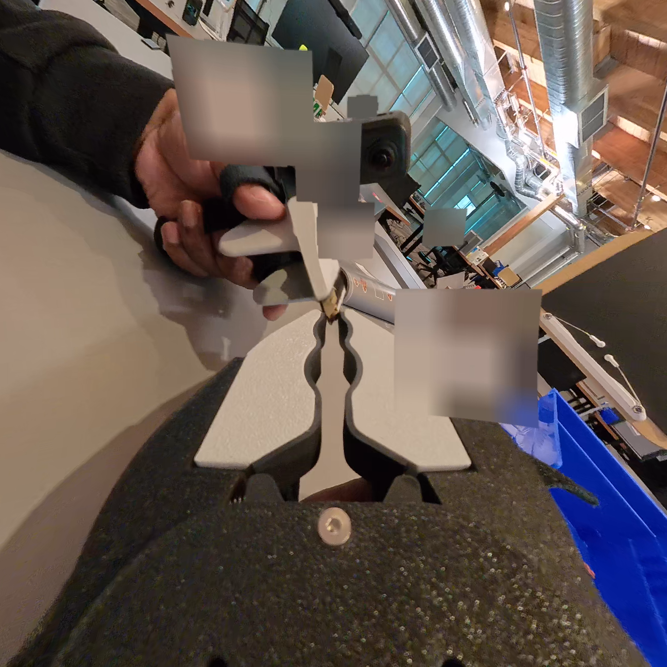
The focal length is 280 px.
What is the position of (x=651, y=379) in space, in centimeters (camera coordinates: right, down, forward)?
(50.2, 7.3, 44.2)

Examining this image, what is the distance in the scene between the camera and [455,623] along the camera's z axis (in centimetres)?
4.0

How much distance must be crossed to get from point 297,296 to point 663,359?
60.8 cm

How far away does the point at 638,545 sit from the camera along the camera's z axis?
36.0cm

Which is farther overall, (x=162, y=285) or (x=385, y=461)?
(x=162, y=285)

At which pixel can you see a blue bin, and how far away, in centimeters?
(613, 505), 37.8 centimeters

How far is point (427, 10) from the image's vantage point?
4.309 metres

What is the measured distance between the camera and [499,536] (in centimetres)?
5.1

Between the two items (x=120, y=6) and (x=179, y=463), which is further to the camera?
(x=120, y=6)

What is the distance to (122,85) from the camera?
180 mm

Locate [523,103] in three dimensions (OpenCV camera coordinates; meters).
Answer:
(3.261, -3.966, 4.816)

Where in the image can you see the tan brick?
[330,306]

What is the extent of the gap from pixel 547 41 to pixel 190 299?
14.322 ft

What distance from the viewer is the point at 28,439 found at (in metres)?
0.112

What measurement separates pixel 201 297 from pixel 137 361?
75 millimetres

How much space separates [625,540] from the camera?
14.65 inches

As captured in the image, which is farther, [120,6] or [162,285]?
[120,6]

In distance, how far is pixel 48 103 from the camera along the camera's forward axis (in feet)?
0.571

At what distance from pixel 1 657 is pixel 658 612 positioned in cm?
50.2

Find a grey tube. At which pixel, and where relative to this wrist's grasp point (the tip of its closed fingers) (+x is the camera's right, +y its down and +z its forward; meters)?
(368,296), offset (0.046, -0.039, 0.220)
